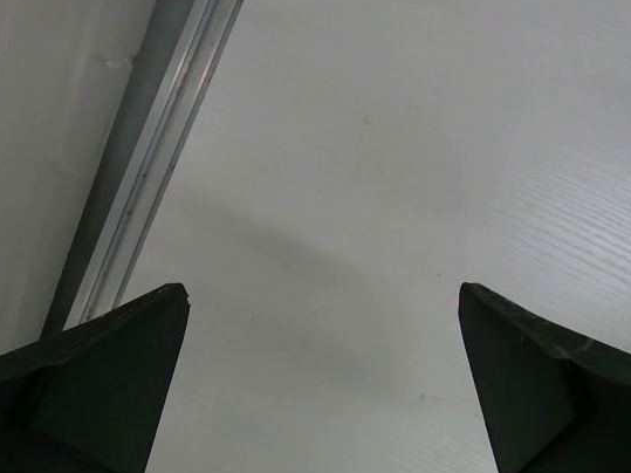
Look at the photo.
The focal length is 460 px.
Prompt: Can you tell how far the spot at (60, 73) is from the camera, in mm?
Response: Looks like 308 mm.

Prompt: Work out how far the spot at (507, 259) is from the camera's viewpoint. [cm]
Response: 25.2 cm or so.

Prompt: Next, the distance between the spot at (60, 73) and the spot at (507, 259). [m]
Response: Best guess: 0.306 m.

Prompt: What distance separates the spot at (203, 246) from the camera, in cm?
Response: I'd say 29.6 cm.

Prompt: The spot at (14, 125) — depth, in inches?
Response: Maybe 11.5 in.

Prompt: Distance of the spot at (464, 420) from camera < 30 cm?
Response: yes

